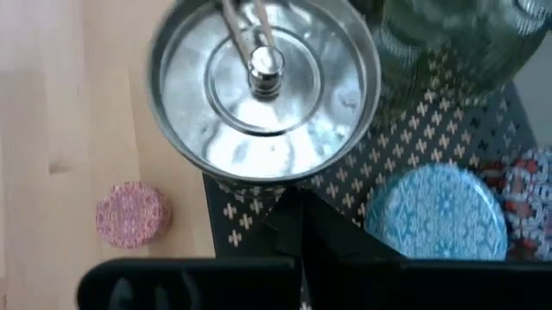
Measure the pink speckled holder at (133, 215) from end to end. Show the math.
Real size ≈ 6.0 cm
Opposite edges: (133, 182), (133, 247)
Size in pixels = 247 - 182 = 65 px
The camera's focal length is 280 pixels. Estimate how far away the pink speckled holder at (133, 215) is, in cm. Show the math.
Distance from the camera = focal length × real size / size in pixels = 280 × 6.0 / 65 = 25.8 cm
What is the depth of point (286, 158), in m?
0.088
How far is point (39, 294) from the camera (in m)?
0.279
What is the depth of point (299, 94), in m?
0.093
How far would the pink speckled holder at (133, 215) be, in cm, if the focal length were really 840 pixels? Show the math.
Distance from the camera = focal length × real size / size in pixels = 840 × 6.0 / 65 = 77.5 cm
